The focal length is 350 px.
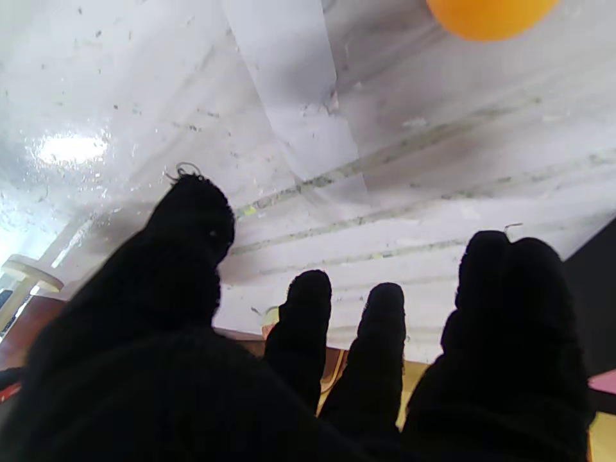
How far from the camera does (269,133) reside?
7.81 inches

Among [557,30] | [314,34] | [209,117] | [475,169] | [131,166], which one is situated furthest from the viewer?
[131,166]

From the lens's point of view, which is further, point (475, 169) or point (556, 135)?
point (475, 169)

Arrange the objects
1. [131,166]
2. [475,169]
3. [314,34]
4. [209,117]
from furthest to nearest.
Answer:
[131,166]
[209,117]
[475,169]
[314,34]

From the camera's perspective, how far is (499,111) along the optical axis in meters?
0.148

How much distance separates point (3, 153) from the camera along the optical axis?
11.98 inches

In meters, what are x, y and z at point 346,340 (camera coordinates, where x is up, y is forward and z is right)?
(-0.152, 0.483, 0.055)

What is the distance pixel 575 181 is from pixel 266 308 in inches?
14.42

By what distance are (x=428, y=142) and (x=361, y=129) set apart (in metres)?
0.035

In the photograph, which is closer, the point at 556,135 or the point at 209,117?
the point at 556,135

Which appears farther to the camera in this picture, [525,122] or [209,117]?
[209,117]

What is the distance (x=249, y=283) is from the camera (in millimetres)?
396

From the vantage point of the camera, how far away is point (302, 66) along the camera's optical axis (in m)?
0.160

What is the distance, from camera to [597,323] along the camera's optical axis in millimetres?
170

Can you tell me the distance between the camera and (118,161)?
0.266 meters

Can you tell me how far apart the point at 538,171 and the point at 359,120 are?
0.093 m

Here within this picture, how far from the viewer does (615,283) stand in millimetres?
164

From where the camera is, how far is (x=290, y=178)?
225 millimetres

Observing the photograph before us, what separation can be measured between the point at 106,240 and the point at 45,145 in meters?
0.152

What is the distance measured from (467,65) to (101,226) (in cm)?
36.8

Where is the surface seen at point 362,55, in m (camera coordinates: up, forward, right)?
(0.074, 0.147, 0.023)

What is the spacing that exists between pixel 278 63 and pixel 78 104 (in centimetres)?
14.3

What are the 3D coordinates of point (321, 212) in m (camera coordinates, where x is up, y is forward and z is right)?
(0.013, 0.246, 0.010)
